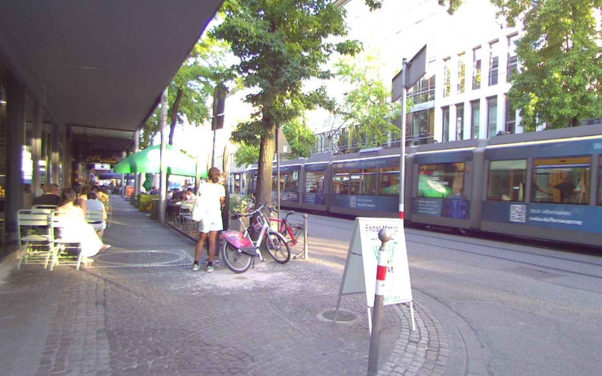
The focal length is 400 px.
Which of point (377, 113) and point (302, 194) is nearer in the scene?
point (302, 194)

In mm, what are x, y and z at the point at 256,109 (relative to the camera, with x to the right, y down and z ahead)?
(-933, -1627, 8689)

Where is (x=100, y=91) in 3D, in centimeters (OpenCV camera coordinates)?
(-491, -230, 1031)

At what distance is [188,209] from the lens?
21.8 feet

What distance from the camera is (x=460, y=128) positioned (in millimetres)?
26540

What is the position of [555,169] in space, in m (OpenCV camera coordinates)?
(8.53, -0.60, 12.59)

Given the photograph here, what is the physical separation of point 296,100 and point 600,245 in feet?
31.2

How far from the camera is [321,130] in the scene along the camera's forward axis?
46172 mm

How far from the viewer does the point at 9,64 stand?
6.64m

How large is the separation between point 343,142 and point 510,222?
2961cm

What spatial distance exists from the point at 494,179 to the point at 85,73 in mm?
11473

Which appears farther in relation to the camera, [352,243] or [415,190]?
[415,190]

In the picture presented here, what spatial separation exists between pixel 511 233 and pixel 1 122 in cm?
1400

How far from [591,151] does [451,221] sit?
5010mm

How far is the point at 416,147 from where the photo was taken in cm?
1572

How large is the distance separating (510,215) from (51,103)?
13.9 meters

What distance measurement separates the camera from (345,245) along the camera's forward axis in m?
4.29

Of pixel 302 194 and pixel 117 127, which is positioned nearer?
pixel 117 127

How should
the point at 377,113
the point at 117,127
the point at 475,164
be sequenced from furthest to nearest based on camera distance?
1. the point at 377,113
2. the point at 117,127
3. the point at 475,164

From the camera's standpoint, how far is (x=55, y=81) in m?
9.50

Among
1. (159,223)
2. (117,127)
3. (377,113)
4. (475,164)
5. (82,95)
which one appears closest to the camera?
(82,95)

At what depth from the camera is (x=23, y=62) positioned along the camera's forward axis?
7.66 meters

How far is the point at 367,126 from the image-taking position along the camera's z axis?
1109 inches
